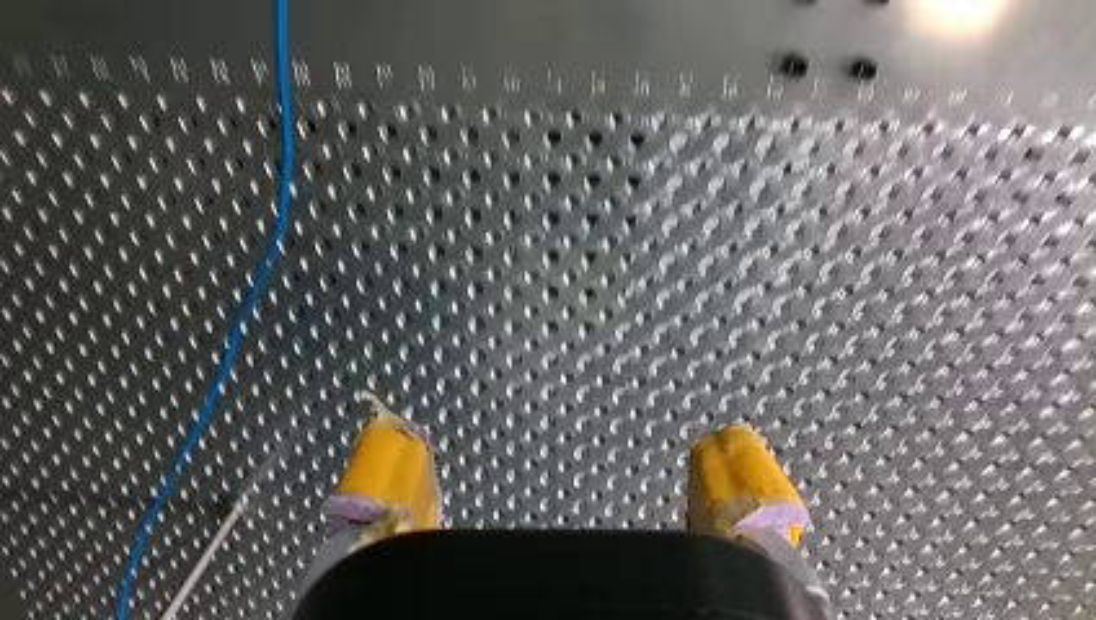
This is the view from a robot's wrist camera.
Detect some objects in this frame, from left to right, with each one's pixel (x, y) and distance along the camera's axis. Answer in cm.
1. black screw: [792, 65], 34.5 cm
2. black screw: [864, 68], 34.2 cm

